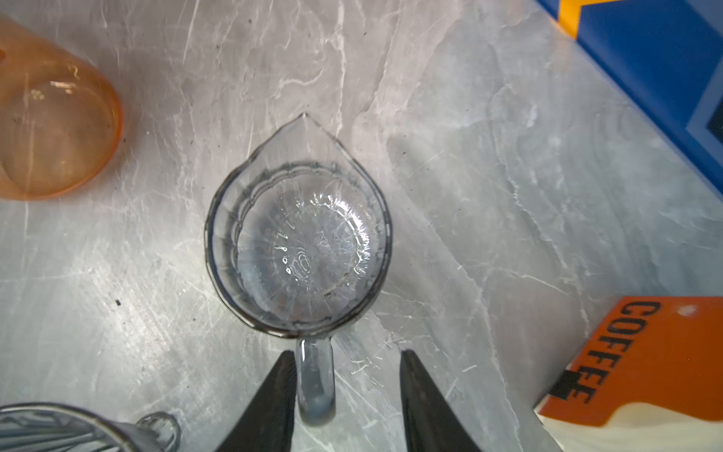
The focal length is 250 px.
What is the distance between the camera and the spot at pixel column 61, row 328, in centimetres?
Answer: around 17.1 cm
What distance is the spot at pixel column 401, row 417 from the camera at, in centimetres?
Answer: around 18.3 cm
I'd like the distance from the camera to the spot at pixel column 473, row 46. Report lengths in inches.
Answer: around 9.9 in
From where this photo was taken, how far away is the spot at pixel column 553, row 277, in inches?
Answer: around 8.5 in
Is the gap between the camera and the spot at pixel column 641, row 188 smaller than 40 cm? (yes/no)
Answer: yes
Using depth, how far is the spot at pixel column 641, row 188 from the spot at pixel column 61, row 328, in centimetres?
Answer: around 48.7 cm
